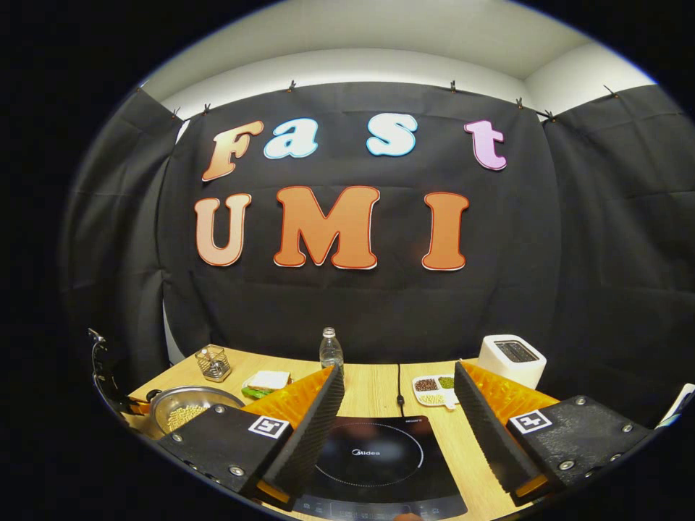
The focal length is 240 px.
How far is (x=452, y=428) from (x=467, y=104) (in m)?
1.361

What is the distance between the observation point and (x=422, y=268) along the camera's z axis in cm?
75.7

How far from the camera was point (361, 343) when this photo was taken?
30.74 inches

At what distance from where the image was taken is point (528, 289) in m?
0.711

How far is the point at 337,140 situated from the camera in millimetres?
780

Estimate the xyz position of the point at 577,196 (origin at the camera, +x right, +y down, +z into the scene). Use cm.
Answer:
(94.6, -33.3, 56.9)

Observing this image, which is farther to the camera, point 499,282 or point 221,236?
point 221,236

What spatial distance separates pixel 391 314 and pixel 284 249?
1.482 ft

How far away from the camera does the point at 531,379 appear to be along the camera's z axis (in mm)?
325

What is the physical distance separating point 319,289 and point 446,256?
0.459 metres

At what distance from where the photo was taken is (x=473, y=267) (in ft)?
2.423

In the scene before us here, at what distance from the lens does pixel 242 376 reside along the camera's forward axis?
62.5 cm

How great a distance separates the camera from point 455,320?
2.459ft

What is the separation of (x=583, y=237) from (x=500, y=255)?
0.412m

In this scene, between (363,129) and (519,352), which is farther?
(363,129)

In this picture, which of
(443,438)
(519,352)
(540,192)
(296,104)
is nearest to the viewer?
(443,438)

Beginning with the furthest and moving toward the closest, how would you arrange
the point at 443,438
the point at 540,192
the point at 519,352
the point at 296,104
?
the point at 296,104, the point at 540,192, the point at 519,352, the point at 443,438

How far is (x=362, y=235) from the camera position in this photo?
2.524ft

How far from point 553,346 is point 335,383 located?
1079 millimetres

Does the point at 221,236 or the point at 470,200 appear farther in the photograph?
the point at 221,236

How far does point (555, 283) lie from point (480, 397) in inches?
40.41

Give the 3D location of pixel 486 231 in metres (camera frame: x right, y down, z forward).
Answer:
(0.506, -0.128, 0.731)

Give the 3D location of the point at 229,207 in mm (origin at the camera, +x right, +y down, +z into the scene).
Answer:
(-479, -237, 815)
